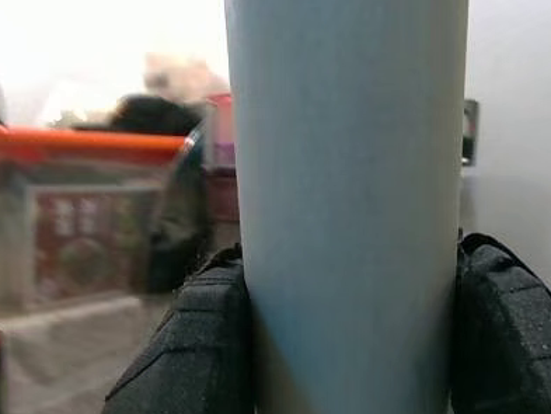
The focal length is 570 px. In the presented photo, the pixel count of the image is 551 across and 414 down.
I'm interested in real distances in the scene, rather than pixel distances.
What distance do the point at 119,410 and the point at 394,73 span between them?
0.168 ft

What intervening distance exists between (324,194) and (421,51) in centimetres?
2.2

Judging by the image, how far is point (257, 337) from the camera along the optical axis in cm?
8.6

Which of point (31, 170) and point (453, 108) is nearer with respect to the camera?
point (453, 108)

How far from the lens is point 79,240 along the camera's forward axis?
942mm

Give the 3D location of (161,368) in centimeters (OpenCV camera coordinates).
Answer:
(-1.3, 1.9, 6.8)

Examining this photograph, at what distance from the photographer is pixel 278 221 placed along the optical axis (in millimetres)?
77

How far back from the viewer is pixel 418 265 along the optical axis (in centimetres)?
7.6

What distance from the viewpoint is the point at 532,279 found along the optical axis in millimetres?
79

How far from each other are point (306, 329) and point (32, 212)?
89.5cm

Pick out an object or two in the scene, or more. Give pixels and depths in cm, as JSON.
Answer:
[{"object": "leg", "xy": [344, 155], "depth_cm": 7.2}]

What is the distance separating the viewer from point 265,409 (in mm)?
87

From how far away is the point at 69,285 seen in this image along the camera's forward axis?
3.075 ft

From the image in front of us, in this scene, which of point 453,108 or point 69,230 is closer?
point 453,108

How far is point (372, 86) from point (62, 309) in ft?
3.10

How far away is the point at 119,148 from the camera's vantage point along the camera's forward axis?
97.4cm

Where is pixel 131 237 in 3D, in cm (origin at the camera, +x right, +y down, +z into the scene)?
(-24.8, 5.5, 100.1)
